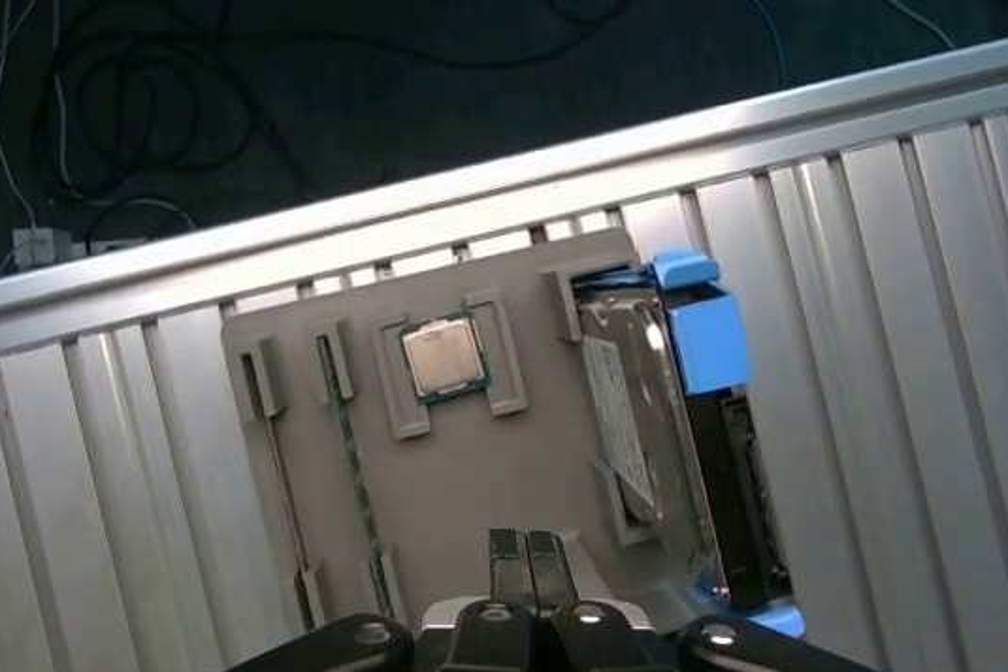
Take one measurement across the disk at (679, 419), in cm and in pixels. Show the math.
Real size ≈ 10.4 cm
Endpoints: (647, 267), (719, 600)
Apparent size = √((719 − 647)² + (600 − 267)²) = 341 px
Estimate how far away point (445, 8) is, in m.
1.217
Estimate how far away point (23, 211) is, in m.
1.198
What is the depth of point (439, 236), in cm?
37.6
